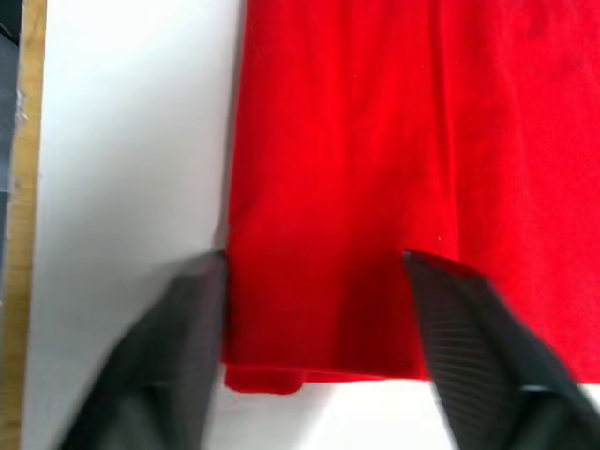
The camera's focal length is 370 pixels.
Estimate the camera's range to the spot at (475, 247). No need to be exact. 11 centimetres
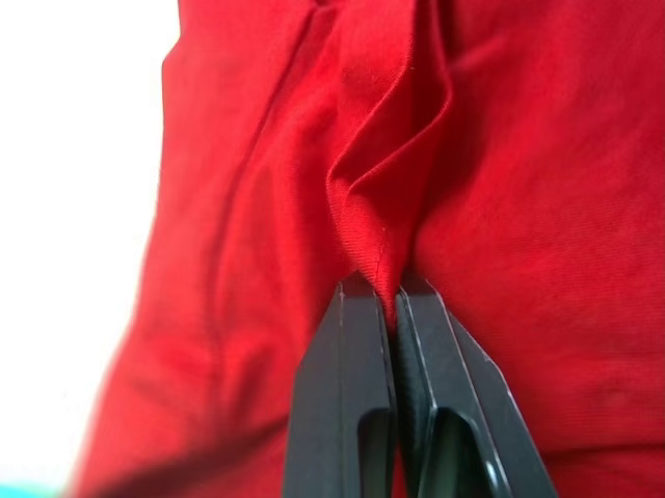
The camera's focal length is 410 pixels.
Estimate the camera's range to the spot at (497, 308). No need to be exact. 9 centimetres
